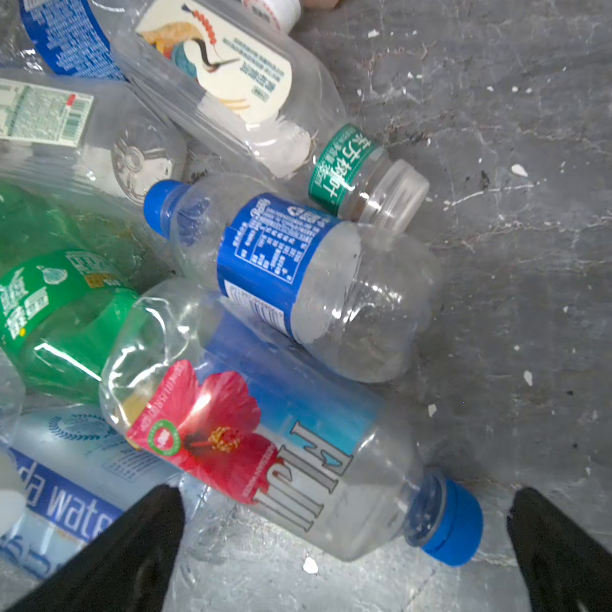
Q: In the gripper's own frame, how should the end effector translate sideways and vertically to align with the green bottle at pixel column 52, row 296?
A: 130 millimetres left; 22 millimetres up
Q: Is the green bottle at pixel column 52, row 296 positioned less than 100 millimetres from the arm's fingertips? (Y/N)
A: N
